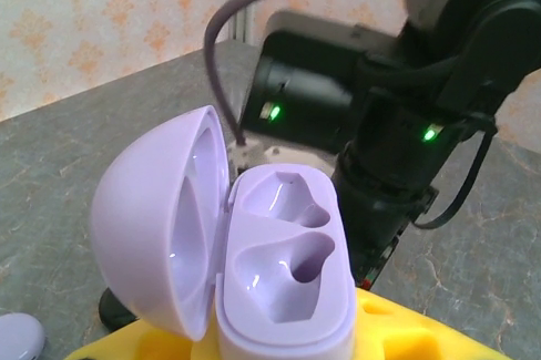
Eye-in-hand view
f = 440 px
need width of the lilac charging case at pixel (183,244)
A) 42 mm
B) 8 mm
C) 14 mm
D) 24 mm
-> A
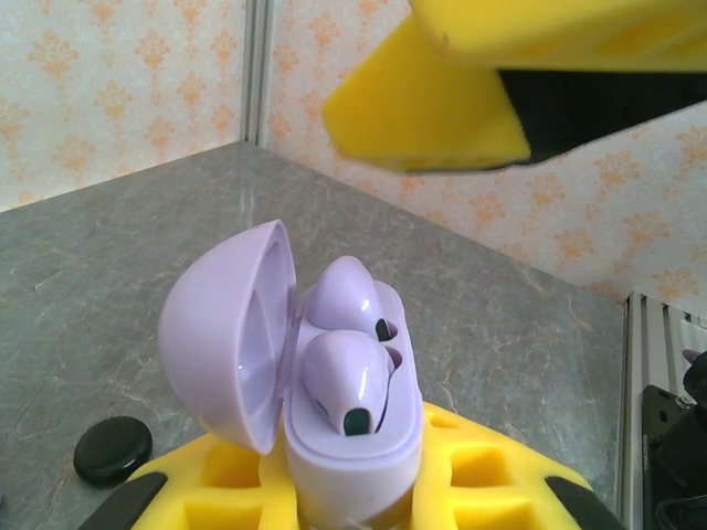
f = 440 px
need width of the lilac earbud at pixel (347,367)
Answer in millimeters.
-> 12 mm
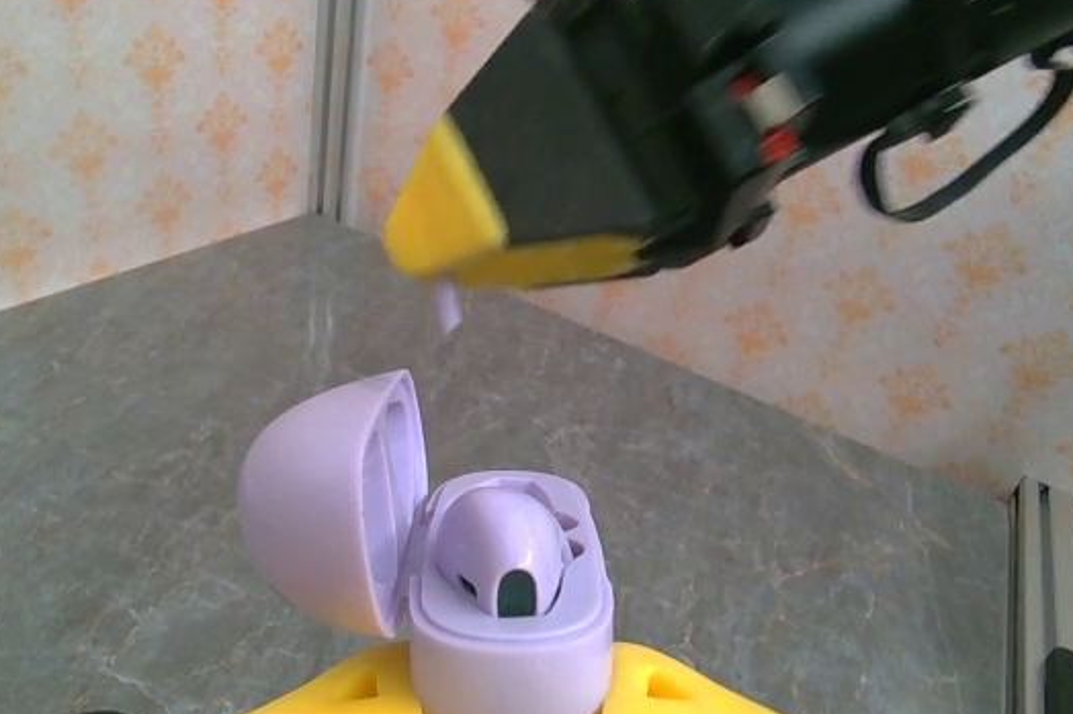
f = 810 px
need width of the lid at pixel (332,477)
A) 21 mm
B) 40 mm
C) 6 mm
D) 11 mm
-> A
